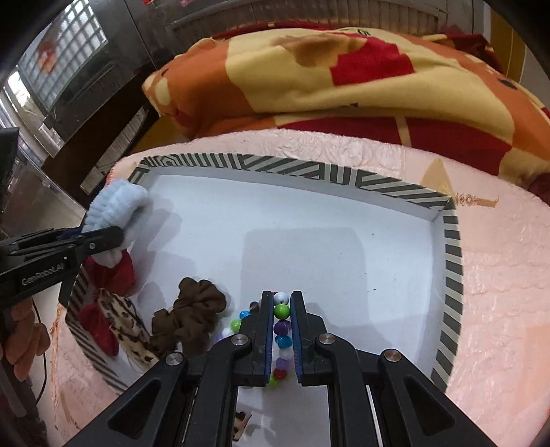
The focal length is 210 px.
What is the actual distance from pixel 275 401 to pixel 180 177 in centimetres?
24.0

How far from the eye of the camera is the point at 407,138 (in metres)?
0.169

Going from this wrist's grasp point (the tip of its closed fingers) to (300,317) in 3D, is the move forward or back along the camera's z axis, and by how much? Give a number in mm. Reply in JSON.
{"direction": "back", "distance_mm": 36}

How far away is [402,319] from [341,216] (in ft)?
0.309

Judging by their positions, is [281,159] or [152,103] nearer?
[281,159]

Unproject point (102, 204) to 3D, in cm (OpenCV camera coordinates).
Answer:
(-15.3, -3.4, 13.7)

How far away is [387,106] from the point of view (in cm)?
14.7

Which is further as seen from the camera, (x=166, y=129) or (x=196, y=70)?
(x=166, y=129)

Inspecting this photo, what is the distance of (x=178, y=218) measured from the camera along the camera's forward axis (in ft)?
0.648

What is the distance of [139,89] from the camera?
0.347m

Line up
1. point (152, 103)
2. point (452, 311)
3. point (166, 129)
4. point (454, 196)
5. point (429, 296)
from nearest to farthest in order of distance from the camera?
point (452, 311)
point (429, 296)
point (454, 196)
point (152, 103)
point (166, 129)

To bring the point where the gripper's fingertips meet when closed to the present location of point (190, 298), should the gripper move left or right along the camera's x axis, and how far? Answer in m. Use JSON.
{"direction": "left", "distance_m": 0.063}

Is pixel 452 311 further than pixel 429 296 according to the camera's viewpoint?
No

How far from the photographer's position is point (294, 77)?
15.0cm

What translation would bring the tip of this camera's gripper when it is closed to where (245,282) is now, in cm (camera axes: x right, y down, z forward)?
(-2.5, -0.8, 2.8)

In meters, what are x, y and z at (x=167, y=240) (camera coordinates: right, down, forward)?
(-0.107, -0.003, 0.189)

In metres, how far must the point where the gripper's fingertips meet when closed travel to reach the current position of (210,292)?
0.049

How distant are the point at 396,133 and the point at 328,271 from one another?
16.1 cm

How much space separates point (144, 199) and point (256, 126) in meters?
0.135

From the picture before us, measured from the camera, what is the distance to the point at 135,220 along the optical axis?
159mm

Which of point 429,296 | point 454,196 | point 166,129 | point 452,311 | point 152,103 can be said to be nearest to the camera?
point 452,311

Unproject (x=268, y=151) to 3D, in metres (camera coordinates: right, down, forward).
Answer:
(-0.008, -0.085, 0.182)

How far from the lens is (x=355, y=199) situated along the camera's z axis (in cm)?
16.8

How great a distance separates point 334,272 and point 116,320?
0.163m

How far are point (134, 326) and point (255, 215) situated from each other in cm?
13.3

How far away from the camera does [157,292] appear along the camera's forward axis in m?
0.167

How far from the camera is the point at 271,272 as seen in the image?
15.7 cm
